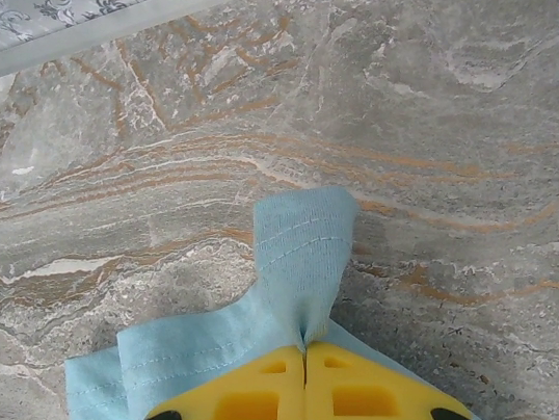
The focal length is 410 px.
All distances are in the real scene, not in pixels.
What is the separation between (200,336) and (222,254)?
0.032 m

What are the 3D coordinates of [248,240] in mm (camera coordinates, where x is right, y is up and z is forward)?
(-12, -12, 161)

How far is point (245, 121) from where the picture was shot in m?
0.169

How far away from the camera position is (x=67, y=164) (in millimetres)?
200

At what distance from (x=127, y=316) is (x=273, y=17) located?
142 millimetres

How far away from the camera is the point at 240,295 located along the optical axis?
15.9 centimetres

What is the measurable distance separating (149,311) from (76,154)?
8.6 centimetres

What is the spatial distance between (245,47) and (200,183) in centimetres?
6.1

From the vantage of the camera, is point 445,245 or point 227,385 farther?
point 445,245

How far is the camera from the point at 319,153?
0.155m

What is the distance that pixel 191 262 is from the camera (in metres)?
0.168

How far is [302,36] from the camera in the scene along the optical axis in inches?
6.49

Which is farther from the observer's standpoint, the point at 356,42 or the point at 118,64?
the point at 118,64

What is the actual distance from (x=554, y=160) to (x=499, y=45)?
0.045m

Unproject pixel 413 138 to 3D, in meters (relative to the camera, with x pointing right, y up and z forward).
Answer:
(0.048, 0.026, 0.144)

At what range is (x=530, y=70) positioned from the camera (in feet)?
0.436

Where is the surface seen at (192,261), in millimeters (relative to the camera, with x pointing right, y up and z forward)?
(-35, -21, 168)

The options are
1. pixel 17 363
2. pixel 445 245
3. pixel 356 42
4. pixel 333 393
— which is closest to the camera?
pixel 333 393

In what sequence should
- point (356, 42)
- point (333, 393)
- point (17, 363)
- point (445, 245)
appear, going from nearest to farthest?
point (333, 393), point (445, 245), point (356, 42), point (17, 363)

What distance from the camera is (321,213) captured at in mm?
112

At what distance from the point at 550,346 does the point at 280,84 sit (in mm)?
133

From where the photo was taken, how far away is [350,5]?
159 millimetres
